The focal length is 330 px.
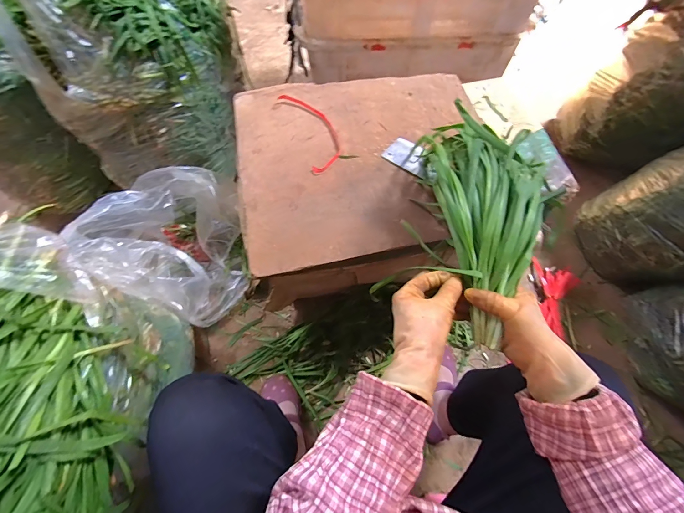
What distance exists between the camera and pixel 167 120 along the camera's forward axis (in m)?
0.757

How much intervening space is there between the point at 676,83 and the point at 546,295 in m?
0.576

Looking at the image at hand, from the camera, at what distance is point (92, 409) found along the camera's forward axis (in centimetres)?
40.3

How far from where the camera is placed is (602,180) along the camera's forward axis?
3.401 ft

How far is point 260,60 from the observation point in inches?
55.23

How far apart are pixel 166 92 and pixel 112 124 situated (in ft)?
0.454

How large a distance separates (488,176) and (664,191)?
0.624m

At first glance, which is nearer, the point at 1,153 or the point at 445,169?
the point at 445,169

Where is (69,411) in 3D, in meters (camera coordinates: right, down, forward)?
(-0.319, 0.181, 0.390)

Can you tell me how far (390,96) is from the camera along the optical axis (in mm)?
741

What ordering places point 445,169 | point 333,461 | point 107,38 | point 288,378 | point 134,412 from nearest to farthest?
point 333,461
point 445,169
point 134,412
point 107,38
point 288,378

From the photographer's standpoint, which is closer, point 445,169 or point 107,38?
point 445,169

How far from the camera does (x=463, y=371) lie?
33.04 inches

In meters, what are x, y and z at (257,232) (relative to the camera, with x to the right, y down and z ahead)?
(-0.154, -0.045, 0.606)

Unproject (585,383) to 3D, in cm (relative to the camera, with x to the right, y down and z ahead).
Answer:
(26.7, 13.9, 35.9)

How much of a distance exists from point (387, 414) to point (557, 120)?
128.5cm

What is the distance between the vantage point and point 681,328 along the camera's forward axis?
2.371ft

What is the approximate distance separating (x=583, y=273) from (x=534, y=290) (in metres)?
0.168

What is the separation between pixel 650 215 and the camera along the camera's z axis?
2.490 ft

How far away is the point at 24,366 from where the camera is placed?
37.5 centimetres

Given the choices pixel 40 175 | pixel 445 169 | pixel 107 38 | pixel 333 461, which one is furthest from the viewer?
pixel 40 175

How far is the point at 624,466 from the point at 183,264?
0.945 m

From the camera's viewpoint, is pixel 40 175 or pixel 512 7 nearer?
pixel 512 7
